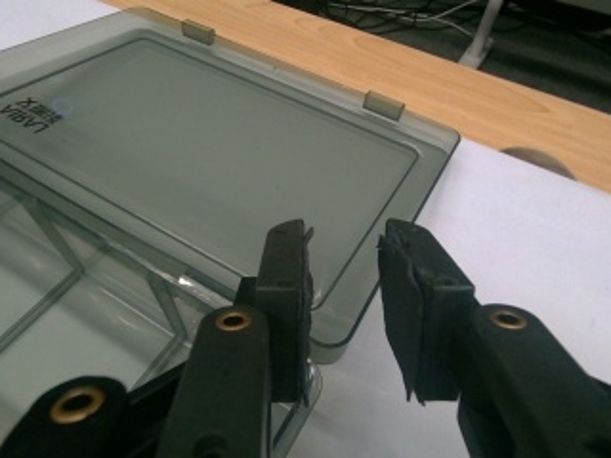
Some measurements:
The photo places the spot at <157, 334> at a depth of 142 mm.
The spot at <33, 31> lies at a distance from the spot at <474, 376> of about 301 mm.
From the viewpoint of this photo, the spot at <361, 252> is 165 mm away.
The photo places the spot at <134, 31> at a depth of 251 mm.
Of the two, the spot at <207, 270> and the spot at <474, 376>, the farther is the spot at <207, 270>.
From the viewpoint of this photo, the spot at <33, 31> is 250 mm away.
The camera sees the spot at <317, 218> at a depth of 175 mm.
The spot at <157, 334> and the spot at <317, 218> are 77 mm apart.
